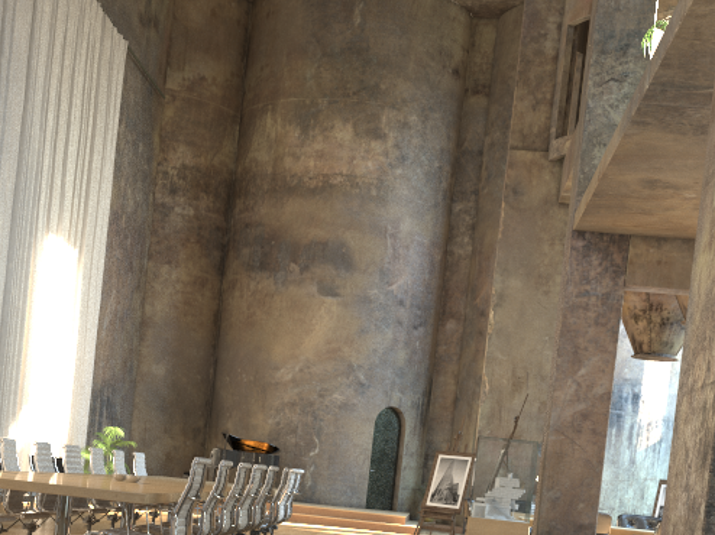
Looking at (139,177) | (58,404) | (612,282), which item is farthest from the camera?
(139,177)

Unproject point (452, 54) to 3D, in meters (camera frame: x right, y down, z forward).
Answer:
(2.04, -4.56, 29.61)

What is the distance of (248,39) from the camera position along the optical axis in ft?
101

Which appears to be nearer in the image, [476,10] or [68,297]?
[68,297]

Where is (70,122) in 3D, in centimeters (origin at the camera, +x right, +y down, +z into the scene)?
(-477, -237, 2168)

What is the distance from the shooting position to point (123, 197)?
26028 mm

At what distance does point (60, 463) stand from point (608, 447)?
1233 centimetres

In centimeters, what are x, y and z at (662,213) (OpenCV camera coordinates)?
(294, -49, 1289)

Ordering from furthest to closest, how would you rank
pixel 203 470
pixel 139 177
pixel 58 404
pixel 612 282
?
pixel 139 177 > pixel 58 404 > pixel 612 282 > pixel 203 470

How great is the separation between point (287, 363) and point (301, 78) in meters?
6.13

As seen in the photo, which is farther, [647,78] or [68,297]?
[68,297]

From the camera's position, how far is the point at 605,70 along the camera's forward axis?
14315 mm

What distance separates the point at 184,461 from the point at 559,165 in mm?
11721

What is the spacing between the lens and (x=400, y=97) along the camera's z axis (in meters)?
28.6

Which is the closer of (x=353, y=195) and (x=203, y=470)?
(x=203, y=470)

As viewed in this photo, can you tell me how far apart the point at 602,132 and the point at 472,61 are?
16488 millimetres

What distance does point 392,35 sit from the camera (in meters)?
28.7

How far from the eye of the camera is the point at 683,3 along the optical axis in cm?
797

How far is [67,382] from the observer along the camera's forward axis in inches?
879

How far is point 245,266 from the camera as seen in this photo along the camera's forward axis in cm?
2872

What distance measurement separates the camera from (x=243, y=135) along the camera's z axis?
1174 inches

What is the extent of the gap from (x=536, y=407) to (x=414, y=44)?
10898mm

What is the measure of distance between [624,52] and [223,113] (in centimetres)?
1663
